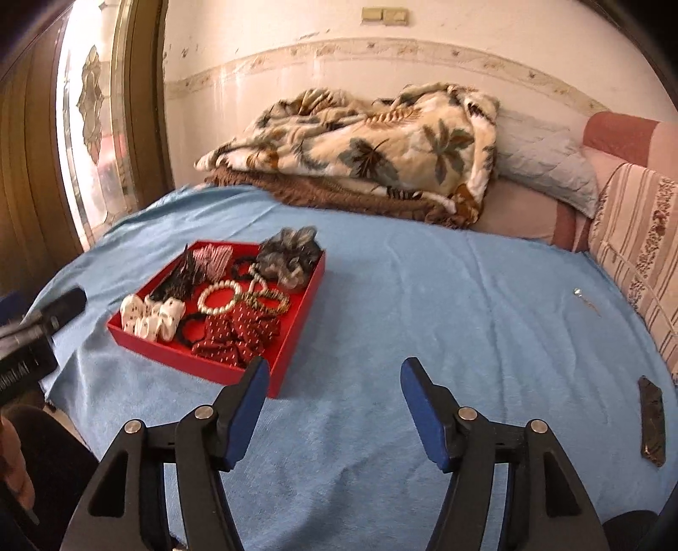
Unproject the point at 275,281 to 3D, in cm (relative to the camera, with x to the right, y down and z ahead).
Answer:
(-8.5, -1.8, 36.9)

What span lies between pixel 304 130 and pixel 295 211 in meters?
0.25

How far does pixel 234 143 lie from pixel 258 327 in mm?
759

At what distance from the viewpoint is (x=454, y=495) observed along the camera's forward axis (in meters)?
0.04

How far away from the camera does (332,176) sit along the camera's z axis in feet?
1.99

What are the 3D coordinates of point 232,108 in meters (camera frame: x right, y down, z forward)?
(-0.459, -0.827, 0.884)

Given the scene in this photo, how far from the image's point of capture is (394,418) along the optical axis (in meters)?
0.21

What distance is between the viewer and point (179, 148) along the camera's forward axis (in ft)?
3.36

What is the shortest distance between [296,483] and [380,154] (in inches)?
24.17

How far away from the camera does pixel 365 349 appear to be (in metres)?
0.28

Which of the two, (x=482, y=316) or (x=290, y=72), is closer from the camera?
(x=482, y=316)

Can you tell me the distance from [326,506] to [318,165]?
2.122ft

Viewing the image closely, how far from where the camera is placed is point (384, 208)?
0.62m

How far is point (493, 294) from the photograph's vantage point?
0.37 meters

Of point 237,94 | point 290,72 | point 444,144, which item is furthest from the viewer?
point 237,94

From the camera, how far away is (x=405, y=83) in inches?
26.34

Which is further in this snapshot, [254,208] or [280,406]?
[254,208]

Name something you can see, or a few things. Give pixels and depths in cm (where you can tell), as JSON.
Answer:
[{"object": "blue bedspread", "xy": [424, 297], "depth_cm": 36.1}, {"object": "red tray", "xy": [293, 334], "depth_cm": 26.7}, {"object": "folded blankets", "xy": [360, 157], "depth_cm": 54.8}, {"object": "pillows", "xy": [547, 165]}]
